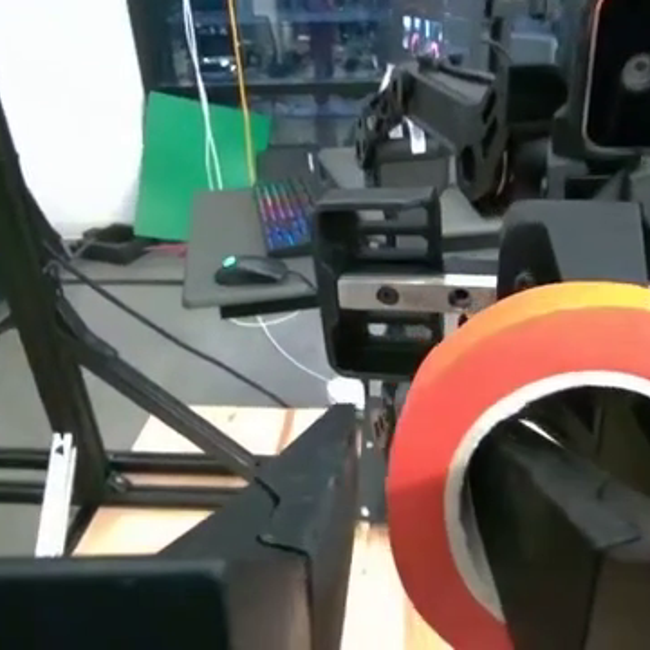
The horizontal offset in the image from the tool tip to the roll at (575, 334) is 1.9 centimeters right.
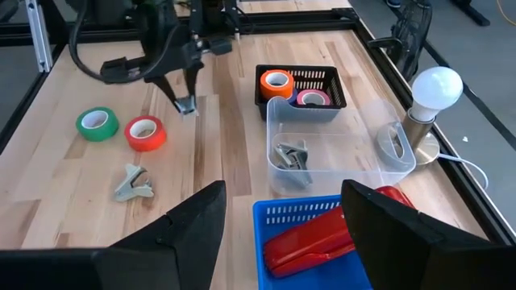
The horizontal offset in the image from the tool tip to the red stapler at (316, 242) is 4.4 centimeters right.
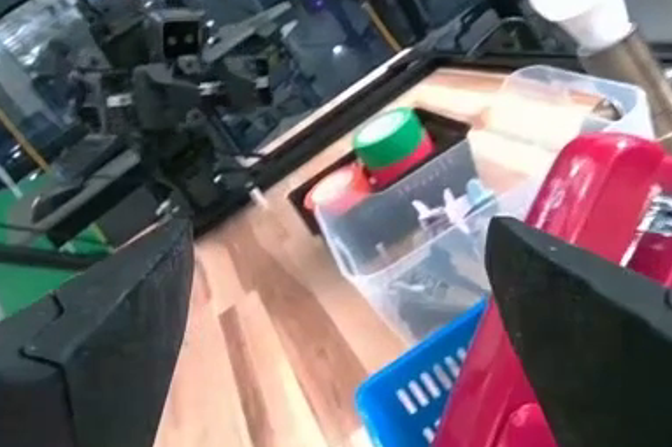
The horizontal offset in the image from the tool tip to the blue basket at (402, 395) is 4.0 centimeters right.
